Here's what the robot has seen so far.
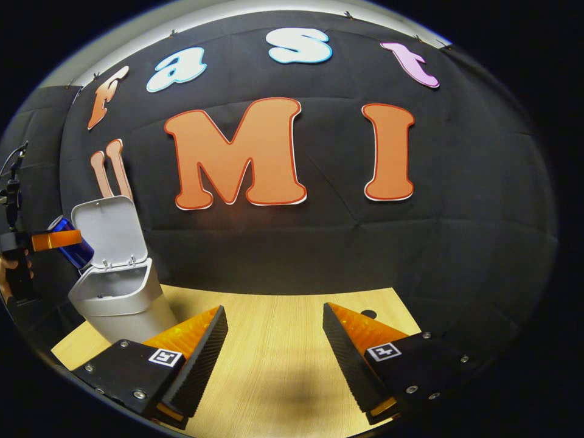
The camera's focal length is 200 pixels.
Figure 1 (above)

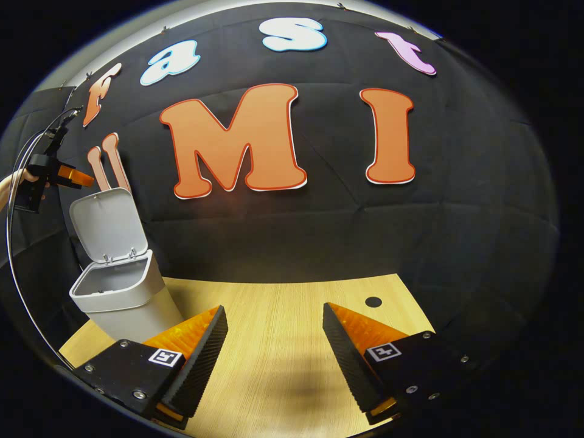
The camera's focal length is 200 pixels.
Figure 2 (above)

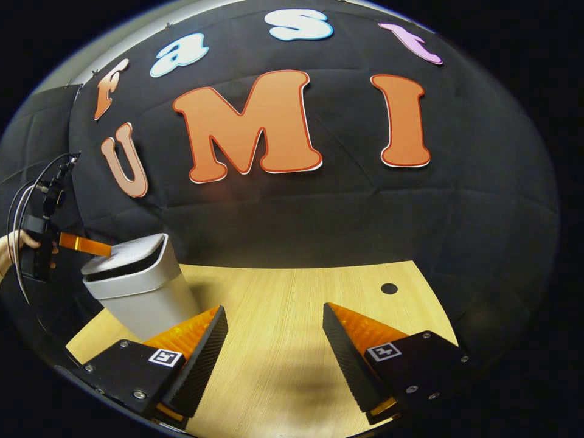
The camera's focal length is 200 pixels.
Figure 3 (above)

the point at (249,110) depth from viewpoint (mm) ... 428
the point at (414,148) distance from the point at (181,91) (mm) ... 698
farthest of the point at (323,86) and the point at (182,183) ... point at (182,183)
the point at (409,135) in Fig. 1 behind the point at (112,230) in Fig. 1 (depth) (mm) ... 93
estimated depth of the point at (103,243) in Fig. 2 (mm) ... 355
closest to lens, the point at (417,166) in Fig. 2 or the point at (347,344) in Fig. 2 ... point at (347,344) in Fig. 2
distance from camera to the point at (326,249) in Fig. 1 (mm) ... 583
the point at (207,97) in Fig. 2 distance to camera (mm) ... 399
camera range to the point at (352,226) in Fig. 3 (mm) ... 589
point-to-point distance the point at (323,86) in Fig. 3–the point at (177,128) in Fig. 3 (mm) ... 437
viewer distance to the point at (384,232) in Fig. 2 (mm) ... 577
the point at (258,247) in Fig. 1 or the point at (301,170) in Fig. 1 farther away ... point at (258,247) in Fig. 1
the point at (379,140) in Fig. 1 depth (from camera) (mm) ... 465
